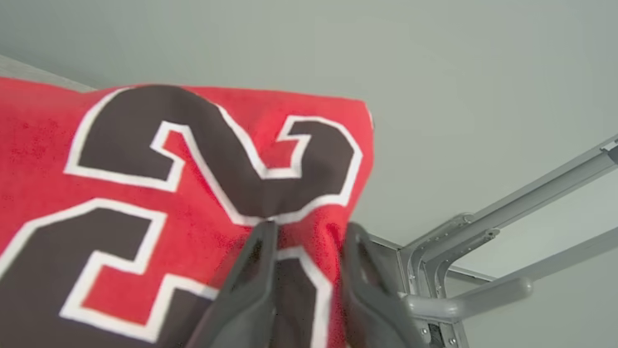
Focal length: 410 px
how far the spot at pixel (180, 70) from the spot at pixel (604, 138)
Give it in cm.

71.4 cm

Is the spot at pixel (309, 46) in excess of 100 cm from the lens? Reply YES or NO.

NO

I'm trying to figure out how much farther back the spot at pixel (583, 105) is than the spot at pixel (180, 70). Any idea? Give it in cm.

12.3 cm

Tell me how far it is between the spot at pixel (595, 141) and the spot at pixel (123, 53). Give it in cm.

78.4 cm

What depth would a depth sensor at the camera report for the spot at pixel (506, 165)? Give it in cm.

78.3 cm

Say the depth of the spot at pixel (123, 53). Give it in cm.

51.8 cm

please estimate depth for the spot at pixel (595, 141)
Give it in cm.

73.0 cm

